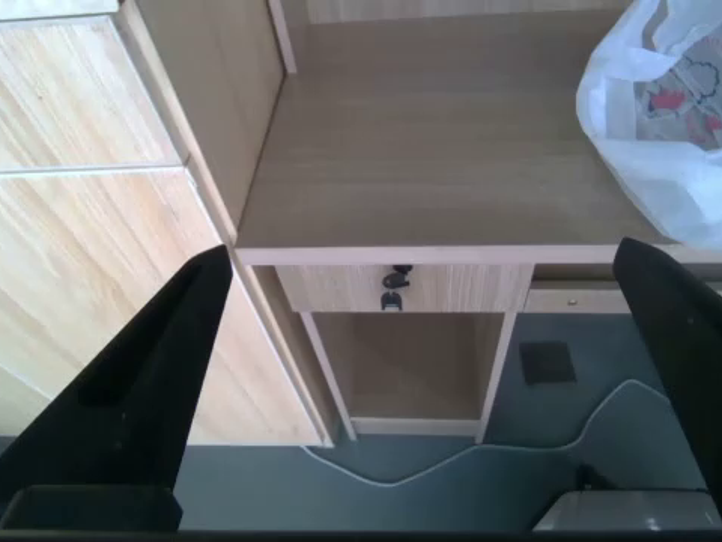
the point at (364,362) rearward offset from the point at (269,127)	384 mm
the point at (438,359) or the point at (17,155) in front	the point at (17,155)
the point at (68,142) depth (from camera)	422 mm
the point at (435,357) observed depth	1008 mm
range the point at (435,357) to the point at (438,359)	7 mm
